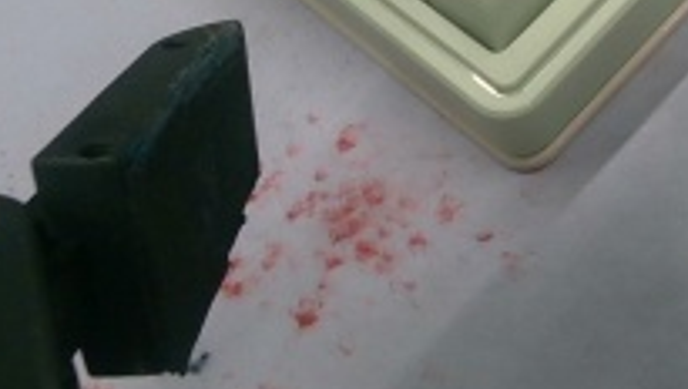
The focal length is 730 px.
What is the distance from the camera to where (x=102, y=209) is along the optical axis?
80 mm

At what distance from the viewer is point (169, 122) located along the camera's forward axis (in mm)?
86

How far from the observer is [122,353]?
8.6cm

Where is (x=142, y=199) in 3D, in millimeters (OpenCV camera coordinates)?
(-21, 0, 81)

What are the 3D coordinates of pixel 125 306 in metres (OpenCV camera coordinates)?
(-0.023, 0.012, 0.084)

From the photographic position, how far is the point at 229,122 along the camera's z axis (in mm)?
102

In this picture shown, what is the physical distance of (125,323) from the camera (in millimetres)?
85

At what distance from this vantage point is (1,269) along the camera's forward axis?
2.86 inches

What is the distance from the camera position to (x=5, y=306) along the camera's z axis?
0.07 meters

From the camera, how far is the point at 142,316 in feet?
0.28

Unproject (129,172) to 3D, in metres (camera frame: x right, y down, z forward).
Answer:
(-0.021, -0.002, 0.078)

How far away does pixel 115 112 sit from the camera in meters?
0.09
